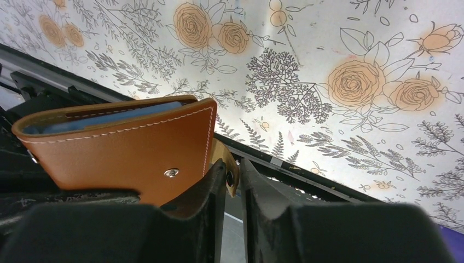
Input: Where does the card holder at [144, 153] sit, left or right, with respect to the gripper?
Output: I'm going with left.
